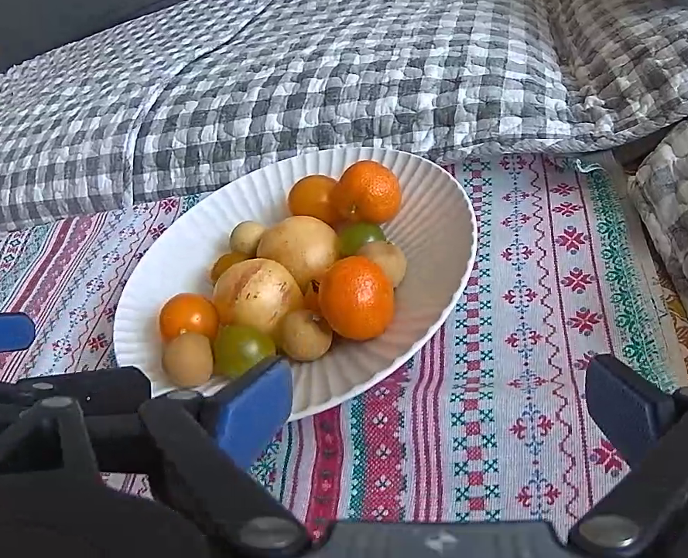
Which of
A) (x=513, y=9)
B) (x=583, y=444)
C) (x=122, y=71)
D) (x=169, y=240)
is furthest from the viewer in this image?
(x=122, y=71)

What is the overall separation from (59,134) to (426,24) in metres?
0.380

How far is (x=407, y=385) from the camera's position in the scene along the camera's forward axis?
0.878 feet

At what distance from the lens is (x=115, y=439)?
0.088 m

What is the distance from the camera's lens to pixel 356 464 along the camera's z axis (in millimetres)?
254

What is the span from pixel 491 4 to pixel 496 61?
0.537 ft

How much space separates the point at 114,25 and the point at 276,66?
65.2cm

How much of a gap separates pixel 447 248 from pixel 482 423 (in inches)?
3.68

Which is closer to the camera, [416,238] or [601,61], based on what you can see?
[416,238]

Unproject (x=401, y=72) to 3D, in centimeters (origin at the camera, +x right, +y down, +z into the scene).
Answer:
(4.0, -15.5, 41.2)

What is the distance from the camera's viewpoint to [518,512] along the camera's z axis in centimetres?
21.1

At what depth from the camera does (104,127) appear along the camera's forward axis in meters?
0.497

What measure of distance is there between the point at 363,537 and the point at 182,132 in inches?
18.00

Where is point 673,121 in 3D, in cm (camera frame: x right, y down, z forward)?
(19.6, -9.3, 29.5)

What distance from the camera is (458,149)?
359 mm

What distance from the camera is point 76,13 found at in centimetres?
94.6

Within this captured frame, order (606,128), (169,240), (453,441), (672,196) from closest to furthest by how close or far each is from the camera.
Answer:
(453,441) → (672,196) → (606,128) → (169,240)

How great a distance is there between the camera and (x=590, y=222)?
30.8 cm

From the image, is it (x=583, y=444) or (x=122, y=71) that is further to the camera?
(x=122, y=71)

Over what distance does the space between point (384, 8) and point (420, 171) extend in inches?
12.41

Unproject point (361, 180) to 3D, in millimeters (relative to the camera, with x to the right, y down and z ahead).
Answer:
(9, -55, 320)

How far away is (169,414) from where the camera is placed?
9.1cm

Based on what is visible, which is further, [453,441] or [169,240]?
[169,240]
